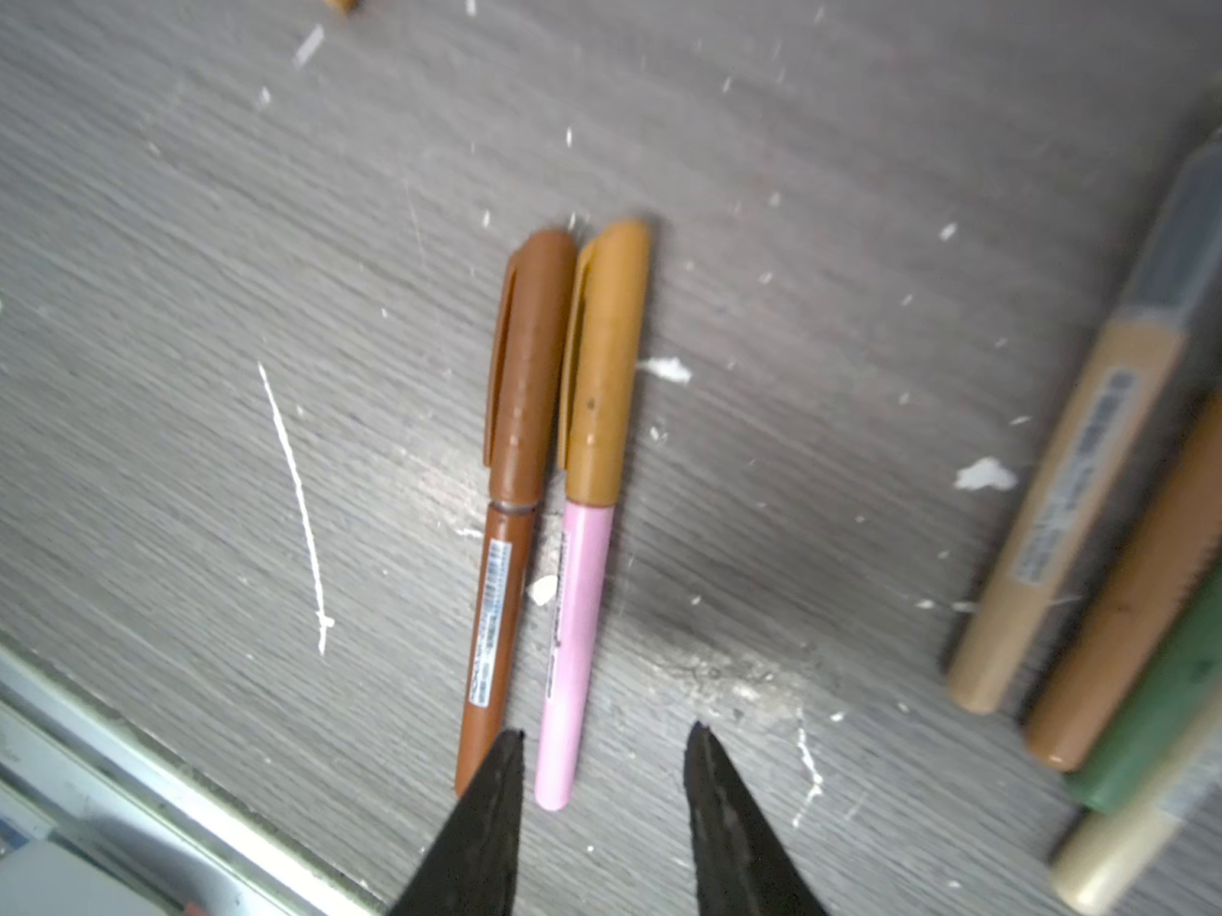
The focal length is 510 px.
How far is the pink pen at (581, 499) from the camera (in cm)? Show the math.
Actual size ≈ 13.6 cm
Edges: (541, 806), (618, 222)
Size in pixels = √((618 − 541)² + (806 − 222)²) = 589 px
Depth = focal length × actual size ÷ size in pixels = 510 × 13.6 ÷ 589 = 11.8 cm
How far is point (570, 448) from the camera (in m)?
0.118
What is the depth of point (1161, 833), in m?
0.109
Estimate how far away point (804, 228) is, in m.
0.112
